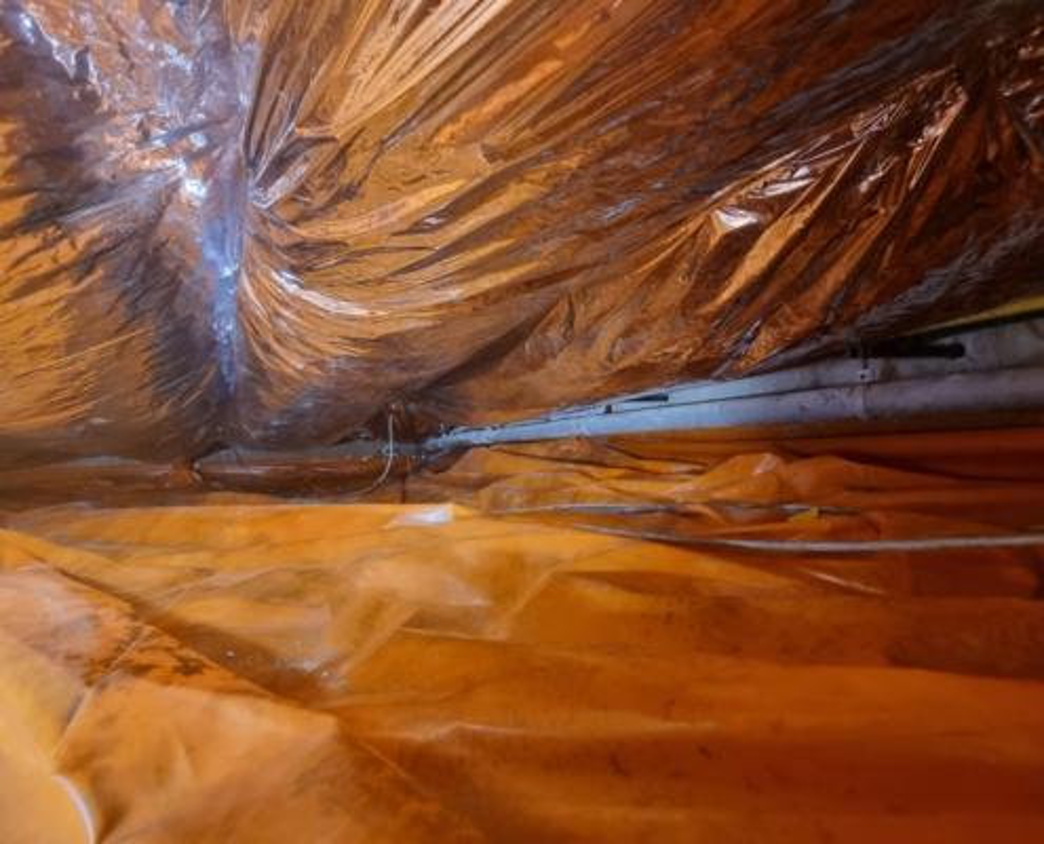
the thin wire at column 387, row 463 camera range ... 2.58 meters
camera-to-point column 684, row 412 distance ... 2.10 meters
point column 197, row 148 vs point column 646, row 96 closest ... point column 646, row 96
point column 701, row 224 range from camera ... 1.48 meters
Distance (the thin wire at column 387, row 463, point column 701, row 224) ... 1.47 meters
